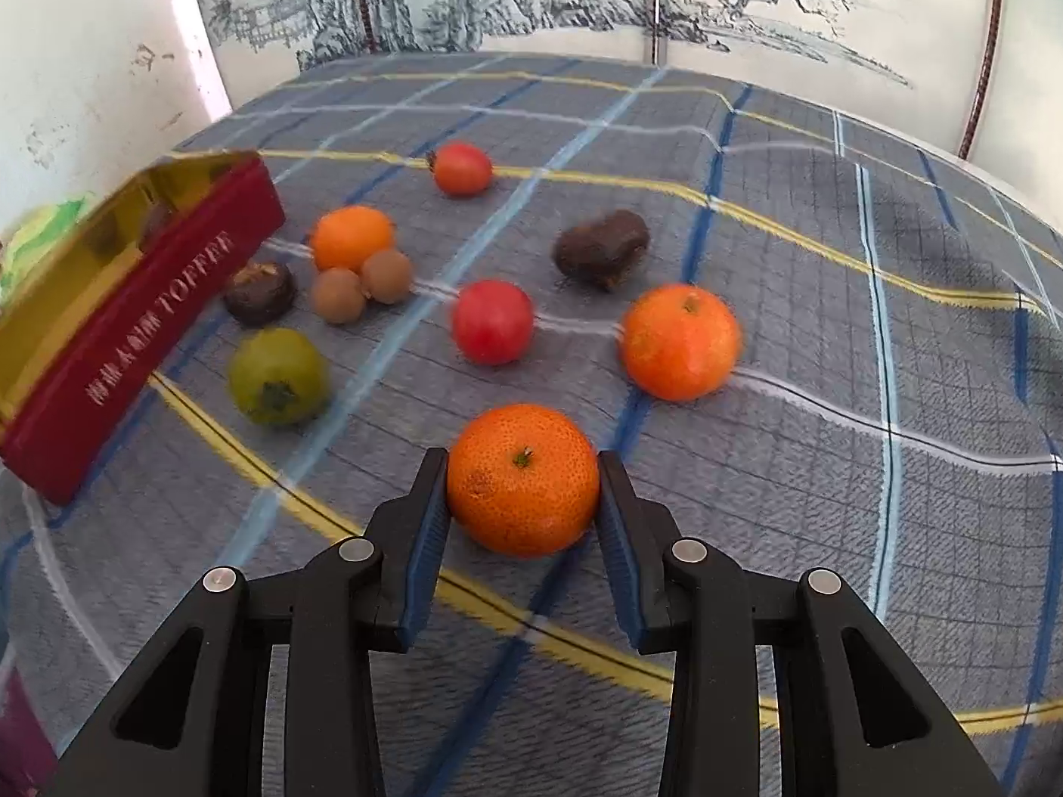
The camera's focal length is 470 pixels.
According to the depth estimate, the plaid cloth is 188 millimetres from the camera.
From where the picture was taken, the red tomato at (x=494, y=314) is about 160 millimetres away.
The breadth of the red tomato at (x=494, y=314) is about 29 millimetres.
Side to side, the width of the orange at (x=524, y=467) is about 36 millimetres.
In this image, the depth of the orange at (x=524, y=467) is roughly 103 millimetres.
